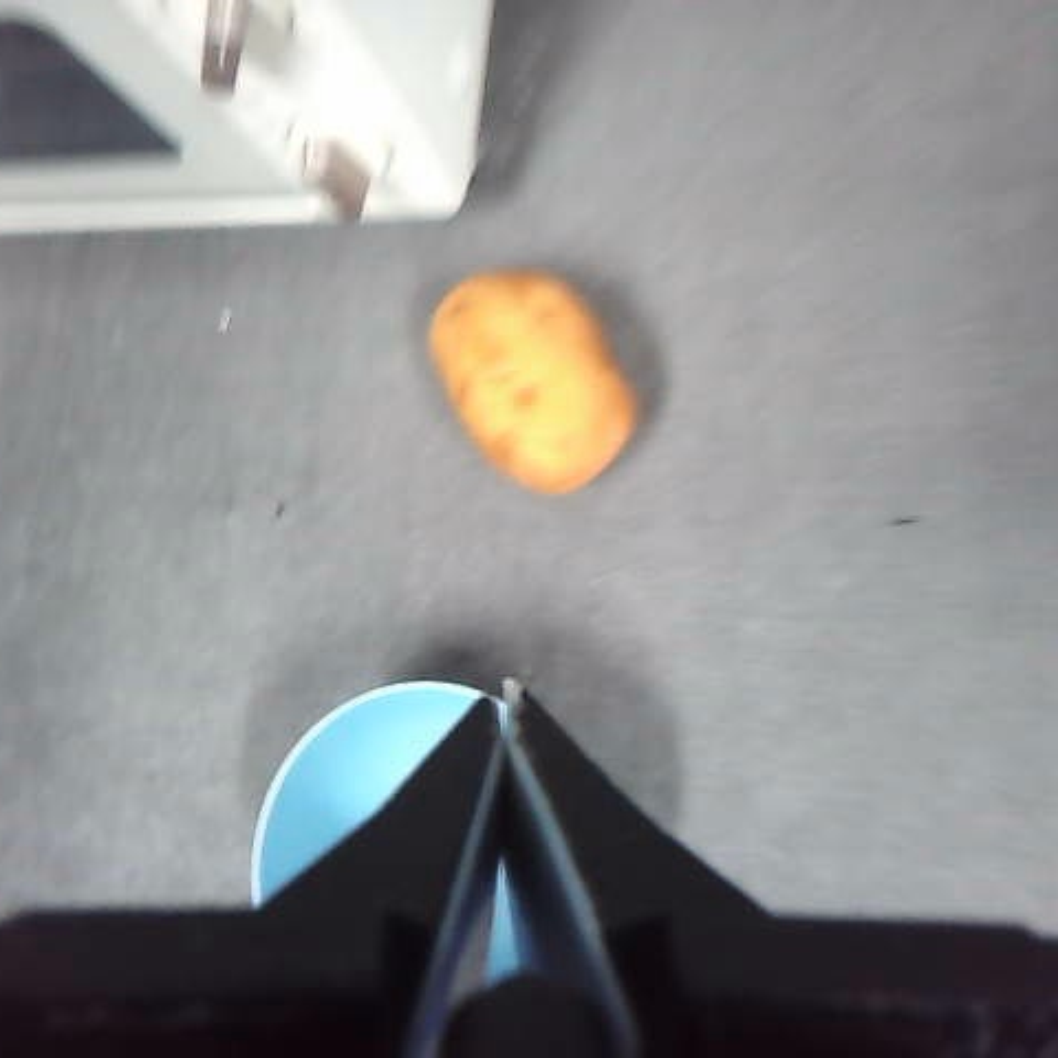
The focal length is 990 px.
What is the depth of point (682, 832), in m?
0.356
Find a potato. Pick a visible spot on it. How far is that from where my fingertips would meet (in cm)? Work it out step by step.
Where the fingertips would meet: pixel (512, 717), depth ≈ 13.4 cm
Potato: pixel (536, 378), depth ≈ 34.5 cm
Forward = object depth - fingertip depth = 34.5 - 13.4 = 21.1 cm
Right of the fingertips ≈ 0.8 cm
Down from the fingertips ≈ -7.7 cm
Total distance = sqrt(forward^2 + right^2 + down^2) = sqrt(21.1^2 + 0.8^2 + (-7.7)^2) = 22.5 cm
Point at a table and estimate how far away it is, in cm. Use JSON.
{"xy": [937, 662], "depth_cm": 34.4}
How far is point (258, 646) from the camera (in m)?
0.414
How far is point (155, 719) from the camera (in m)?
0.420
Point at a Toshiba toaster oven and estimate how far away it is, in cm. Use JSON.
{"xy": [230, 135], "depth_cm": 36.1}
